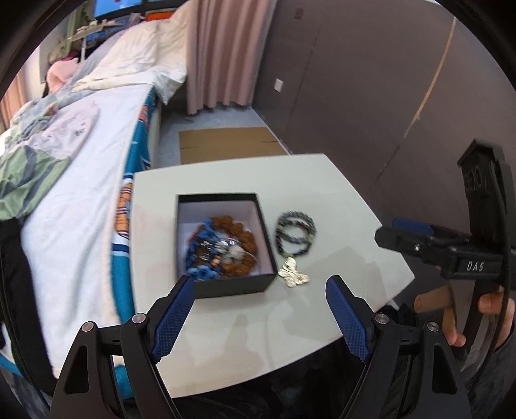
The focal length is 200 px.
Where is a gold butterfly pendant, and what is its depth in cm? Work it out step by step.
Pixel: (289, 272)
Edges: (284, 263), (300, 284)
Apparent span = √((300 − 284)² + (284 − 263)²) = 26 px
Real span ≈ 3.7 cm
Depth = focal length × real span ÷ apparent span = 200 × 3.7 ÷ 26 = 28.5 cm
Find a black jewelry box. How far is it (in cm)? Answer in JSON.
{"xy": [194, 208], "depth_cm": 25.4}
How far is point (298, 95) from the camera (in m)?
1.028
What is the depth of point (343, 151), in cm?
83.9
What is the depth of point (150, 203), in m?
0.284
